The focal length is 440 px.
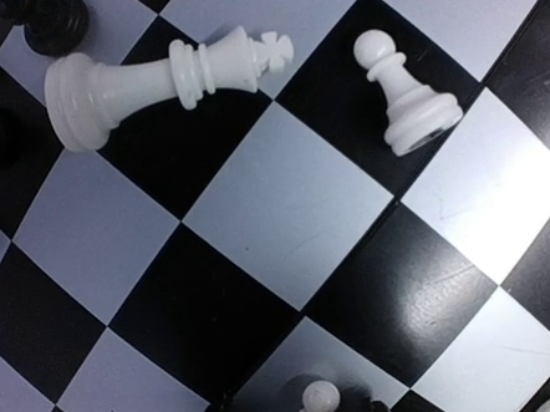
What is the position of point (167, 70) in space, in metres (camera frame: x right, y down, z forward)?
(-0.020, -0.025, 0.076)

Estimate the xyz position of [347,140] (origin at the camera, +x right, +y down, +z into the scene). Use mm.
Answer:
(15, -13, 88)

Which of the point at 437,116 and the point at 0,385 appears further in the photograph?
the point at 0,385

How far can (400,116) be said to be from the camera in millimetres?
76

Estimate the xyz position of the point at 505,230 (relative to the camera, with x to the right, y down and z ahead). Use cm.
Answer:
(5.1, 0.6, 8.8)

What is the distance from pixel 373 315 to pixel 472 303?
0.023 meters

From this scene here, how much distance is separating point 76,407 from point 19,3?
3.74 inches

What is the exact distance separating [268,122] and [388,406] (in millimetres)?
70

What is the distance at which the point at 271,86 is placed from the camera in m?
0.087

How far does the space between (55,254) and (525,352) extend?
115 millimetres

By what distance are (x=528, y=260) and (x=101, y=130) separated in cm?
9.5

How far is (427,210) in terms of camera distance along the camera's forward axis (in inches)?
3.49

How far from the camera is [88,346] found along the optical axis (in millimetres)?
96

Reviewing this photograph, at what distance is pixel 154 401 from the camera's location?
0.317 ft

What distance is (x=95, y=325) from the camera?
0.095m

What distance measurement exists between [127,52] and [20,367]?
0.276 feet

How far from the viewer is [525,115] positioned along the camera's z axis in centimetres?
8.5

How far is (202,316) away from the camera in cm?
9.3

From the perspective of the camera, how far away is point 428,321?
91mm
